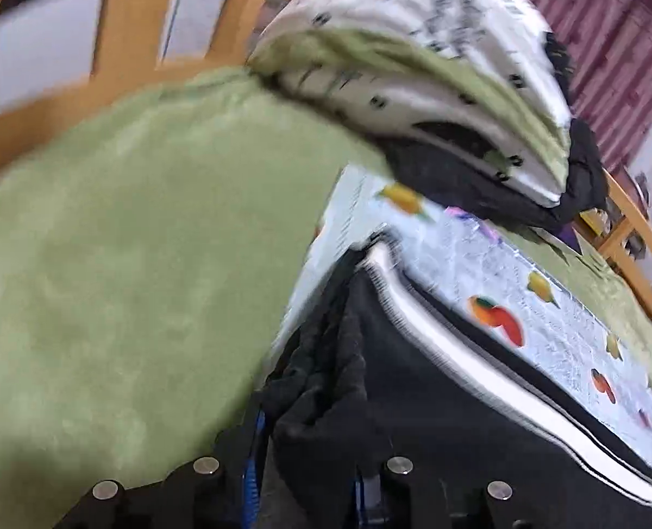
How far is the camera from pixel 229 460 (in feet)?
0.235

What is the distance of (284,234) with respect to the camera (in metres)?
0.277

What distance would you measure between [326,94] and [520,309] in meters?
0.442

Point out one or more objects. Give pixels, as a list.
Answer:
- pants [495,428]

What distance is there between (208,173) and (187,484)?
292 mm

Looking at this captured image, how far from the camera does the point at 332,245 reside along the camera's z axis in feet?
0.940

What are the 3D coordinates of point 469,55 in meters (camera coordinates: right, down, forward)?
(0.229, -0.343, 0.423)

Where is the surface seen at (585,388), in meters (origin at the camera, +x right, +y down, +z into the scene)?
(0.338, 0.138, 0.311)

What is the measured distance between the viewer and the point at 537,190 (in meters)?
0.513

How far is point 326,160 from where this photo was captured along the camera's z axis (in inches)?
16.51

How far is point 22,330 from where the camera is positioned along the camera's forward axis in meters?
0.126

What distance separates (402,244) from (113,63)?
411 millimetres

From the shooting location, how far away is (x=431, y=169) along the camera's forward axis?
19.01 inches

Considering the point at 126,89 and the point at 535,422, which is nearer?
the point at 535,422

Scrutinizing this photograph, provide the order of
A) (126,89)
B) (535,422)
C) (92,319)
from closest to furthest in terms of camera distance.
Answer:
(92,319) < (535,422) < (126,89)

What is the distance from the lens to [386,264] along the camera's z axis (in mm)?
268

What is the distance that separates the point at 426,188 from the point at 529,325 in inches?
9.28

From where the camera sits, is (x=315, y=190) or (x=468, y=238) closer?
(x=315, y=190)
